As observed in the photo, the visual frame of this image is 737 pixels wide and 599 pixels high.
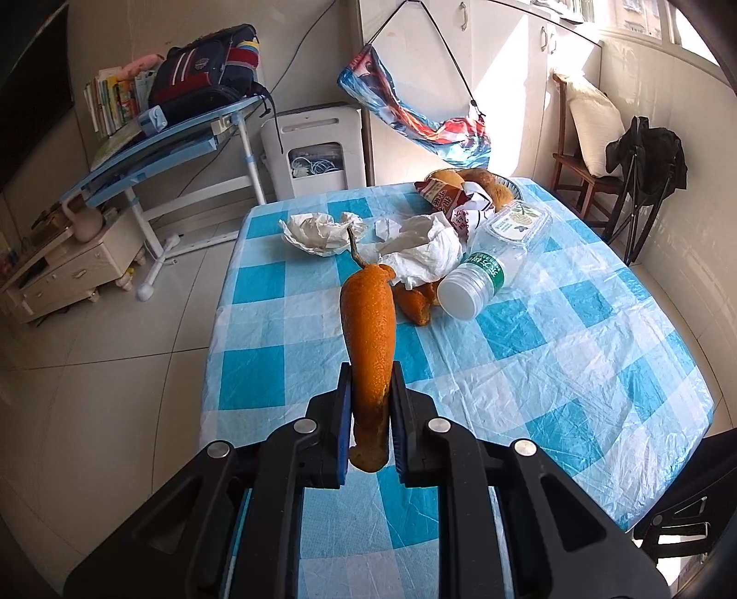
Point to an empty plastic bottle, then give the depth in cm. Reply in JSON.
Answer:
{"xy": [479, 280], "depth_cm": 20.3}

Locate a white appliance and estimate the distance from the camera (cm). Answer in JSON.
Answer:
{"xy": [313, 147], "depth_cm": 92.6}

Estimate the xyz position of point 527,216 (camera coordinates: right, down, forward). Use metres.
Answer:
(0.161, -0.083, 0.244)

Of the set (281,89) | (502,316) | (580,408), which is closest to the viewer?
(580,408)

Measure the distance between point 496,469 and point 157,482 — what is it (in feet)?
2.729

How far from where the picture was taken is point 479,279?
0.204 meters

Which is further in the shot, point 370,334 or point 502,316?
point 502,316

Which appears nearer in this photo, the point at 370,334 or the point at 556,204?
the point at 370,334

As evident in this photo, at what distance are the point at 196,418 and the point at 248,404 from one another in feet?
1.974

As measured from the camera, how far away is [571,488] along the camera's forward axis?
0.044m

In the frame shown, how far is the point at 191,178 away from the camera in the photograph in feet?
3.425

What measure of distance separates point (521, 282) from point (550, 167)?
1.265 metres

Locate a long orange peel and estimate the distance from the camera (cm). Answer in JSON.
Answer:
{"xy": [369, 331], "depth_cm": 11.5}

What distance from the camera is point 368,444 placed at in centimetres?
9.7

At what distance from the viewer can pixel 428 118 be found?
0.865m

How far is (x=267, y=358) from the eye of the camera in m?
0.220

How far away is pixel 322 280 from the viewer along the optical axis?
28.0 cm

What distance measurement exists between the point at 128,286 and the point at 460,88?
1.633 metres

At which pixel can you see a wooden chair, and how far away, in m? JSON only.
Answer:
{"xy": [574, 163], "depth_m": 0.914}

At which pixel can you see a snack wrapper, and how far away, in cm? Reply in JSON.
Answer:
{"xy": [448, 198], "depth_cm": 30.2}

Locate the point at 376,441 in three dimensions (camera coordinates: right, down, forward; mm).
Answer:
(3, 53, 97)

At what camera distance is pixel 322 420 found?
0.277 feet

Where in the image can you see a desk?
[156, 143]
